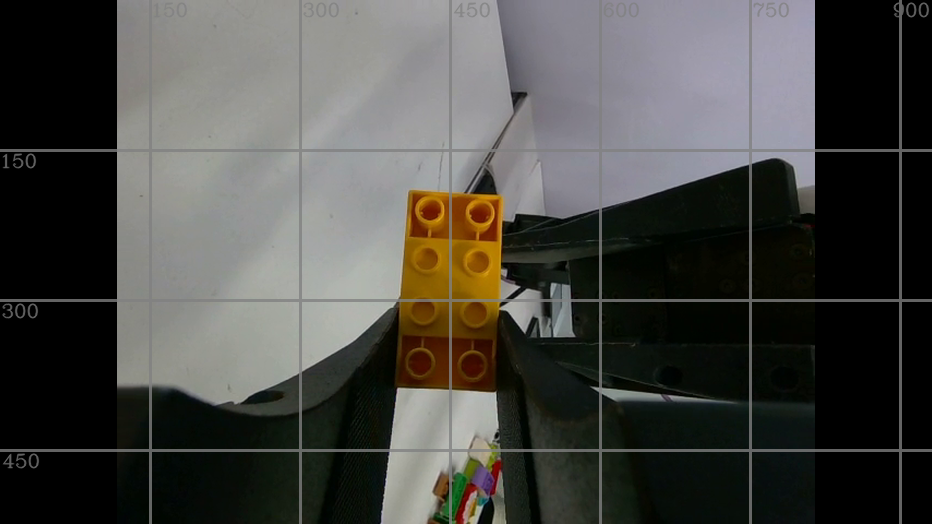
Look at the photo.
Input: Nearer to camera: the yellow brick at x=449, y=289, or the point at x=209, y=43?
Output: The yellow brick at x=449, y=289 is nearer.
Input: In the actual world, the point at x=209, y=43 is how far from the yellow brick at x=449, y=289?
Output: Around 21.8 cm, point to point.
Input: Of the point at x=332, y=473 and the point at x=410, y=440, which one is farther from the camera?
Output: My answer is the point at x=410, y=440.
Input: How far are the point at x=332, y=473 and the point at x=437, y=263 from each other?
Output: 7.0 cm or so.
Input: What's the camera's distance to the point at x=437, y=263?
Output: Its depth is about 12.8 cm.
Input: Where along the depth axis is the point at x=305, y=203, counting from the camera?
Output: I'd estimate 31.9 cm.
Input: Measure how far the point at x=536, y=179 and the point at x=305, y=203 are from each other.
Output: Just about 55.5 cm.
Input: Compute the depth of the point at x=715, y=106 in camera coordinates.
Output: It's about 59.1 cm away.
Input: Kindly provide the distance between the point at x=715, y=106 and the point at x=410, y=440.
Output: About 61.6 cm apart.
